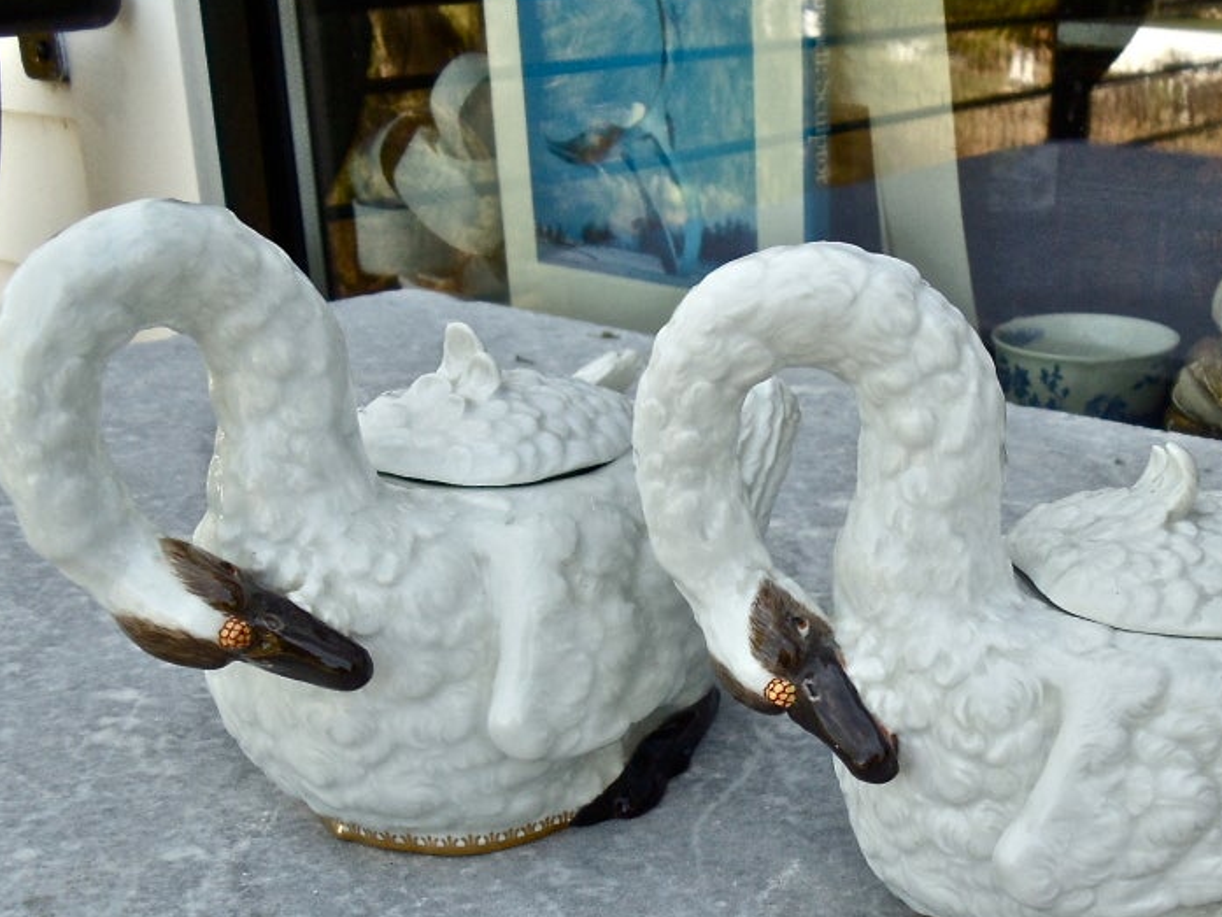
Find the distance between the blue and white bowl at (1087, 363) and the camera. The blue and white bowl at (1087, 363) sits 167.1 centimeters from the camera.
What's the distance from my viewpoint to the swan tureen lid at (1196, 560)? From where the picture was taken, the swan tureen lid at (1196, 560) is about 86.9 centimeters away.
What's the as-the-crow-flies distance from the swan tureen lid at (1196, 560) to the white ceramic swan figurine at (1059, 705)? A straight line from the swan tureen lid at (1196, 560) to the white ceramic swan figurine at (1059, 705) would be 6.6 centimeters long.
Out of pixel (1070, 840) and pixel (547, 120), which is closer in? Between pixel (1070, 840) and pixel (547, 120), the one closer to the camera is pixel (1070, 840).
Figure out the depth difference between pixel (938, 209) and the closer white ceramic swan figurine at (1059, 705) From the camera, pixel (938, 209) is more distant than the white ceramic swan figurine at (1059, 705) by 87.5 centimeters.
Report the point-to-point distance between the blue and white bowl at (1087, 363) and pixel (1070, 840). The blue and white bowl at (1087, 363) and pixel (1070, 840) sit about 84.8 centimeters from each other.
